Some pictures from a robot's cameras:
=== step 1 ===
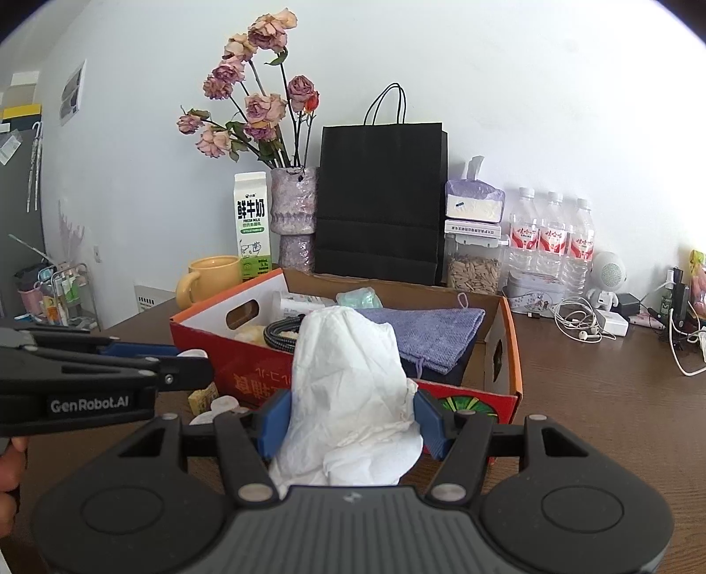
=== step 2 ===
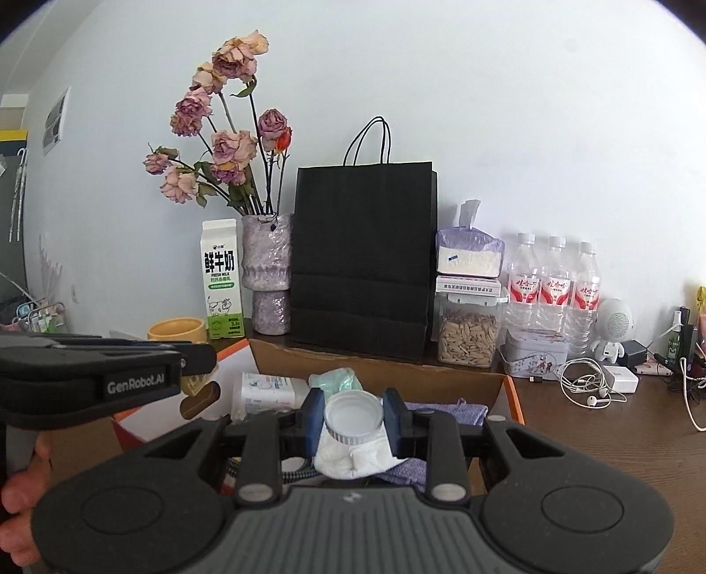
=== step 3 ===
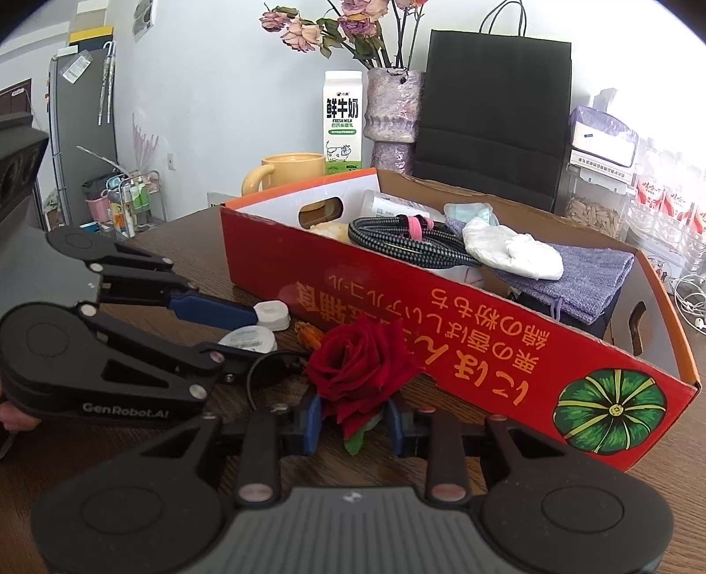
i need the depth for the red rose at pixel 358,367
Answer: Roughly 0.128 metres
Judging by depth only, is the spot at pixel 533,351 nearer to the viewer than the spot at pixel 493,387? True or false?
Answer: True
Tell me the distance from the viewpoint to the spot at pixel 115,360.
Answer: Roughly 0.095 metres
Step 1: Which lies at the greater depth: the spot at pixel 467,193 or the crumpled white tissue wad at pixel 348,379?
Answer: The spot at pixel 467,193
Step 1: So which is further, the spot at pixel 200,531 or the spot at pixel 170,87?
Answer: The spot at pixel 170,87
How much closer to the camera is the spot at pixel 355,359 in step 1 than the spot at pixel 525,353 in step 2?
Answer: 0.315 metres
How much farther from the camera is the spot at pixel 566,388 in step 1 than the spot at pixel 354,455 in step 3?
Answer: 0.171 metres
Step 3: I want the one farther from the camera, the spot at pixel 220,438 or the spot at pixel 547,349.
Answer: The spot at pixel 547,349
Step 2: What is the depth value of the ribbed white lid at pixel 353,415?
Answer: Roughly 0.130 metres
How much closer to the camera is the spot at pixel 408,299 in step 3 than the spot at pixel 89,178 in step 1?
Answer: 0.962 metres
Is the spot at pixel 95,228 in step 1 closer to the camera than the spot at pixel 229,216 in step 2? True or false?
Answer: False
